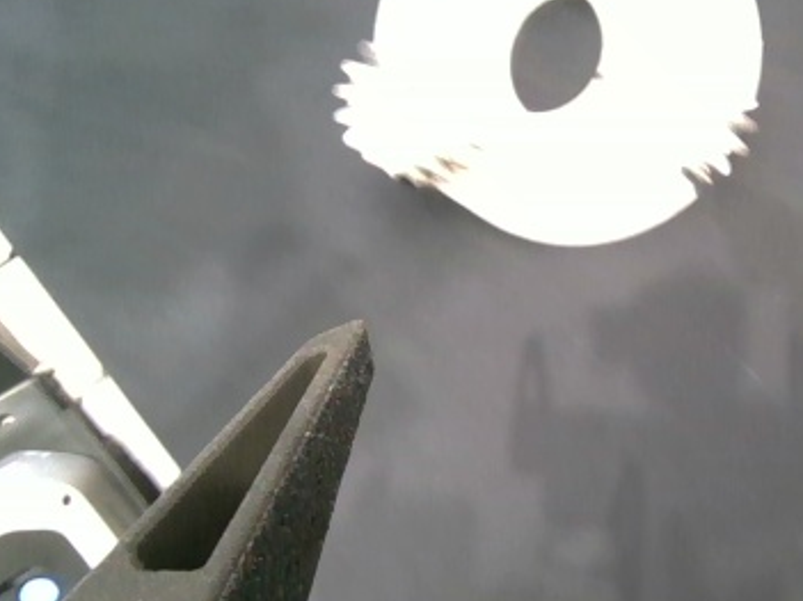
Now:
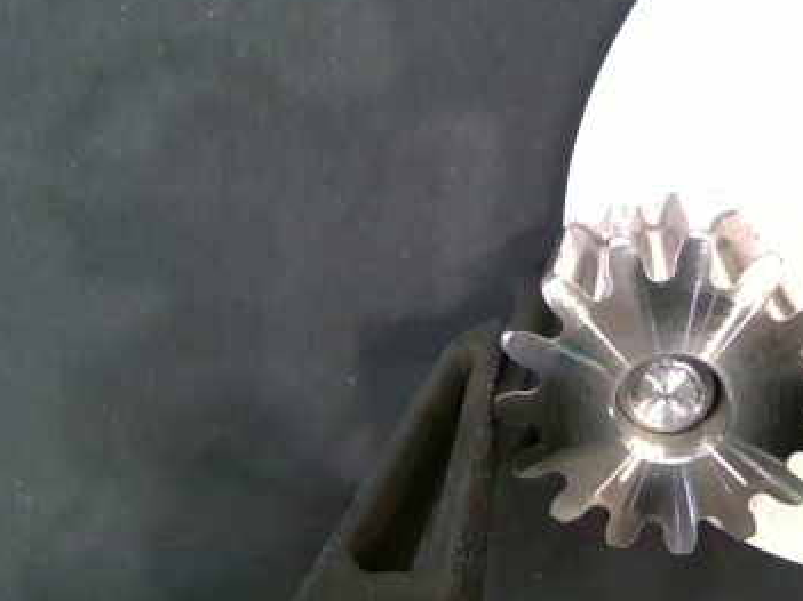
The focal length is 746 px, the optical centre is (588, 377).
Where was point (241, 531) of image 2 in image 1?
[279, 325]
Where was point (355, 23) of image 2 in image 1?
[312, 50]
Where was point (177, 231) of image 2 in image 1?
[245, 161]
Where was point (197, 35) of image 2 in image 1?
[252, 72]
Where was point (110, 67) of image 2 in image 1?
[218, 94]
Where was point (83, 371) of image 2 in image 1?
[203, 245]
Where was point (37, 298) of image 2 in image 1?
[184, 211]
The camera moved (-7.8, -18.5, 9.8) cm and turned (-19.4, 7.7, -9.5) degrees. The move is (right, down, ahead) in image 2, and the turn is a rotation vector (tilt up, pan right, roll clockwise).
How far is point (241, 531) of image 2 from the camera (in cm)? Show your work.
Same point in image 1: (279, 325)
Lens distortion: small
With the camera's turn undone = (279, 325) rotated by (19.4, -7.7, 9.5) degrees = (152, -31)
Parallax in y = -31 - 531 = -562 px
Pixels from centre = -31 - 377 = -408 px
Depth = (focal length * move down - pixels from centre * move ahead) / parallax = (746 * (-18.5) - (-408) * 9.8) / (-562) = (-13801 - (-3998.4)) / (-562) = -9802.6 / (-562) = 17.4 cm
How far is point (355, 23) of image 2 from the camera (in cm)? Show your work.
Same point in image 1: (312, 50)
Lens distortion: small
With the camera's turn undone = (312, 50) rotated by (19.4, -7.7, 9.5) degrees = (199, -433)
Parallax in y = -433 - 23 = -456 px
Pixels from centre = -433 - 377 = -810 px
Depth = (focal length * move down - pixels from centre * move ahead) / parallax = (746 * (-18.5) - (-810) * 9.8) / (-456) = (-13801 - (-7938)) / (-456) = -5863 / (-456) = 12.9 cm
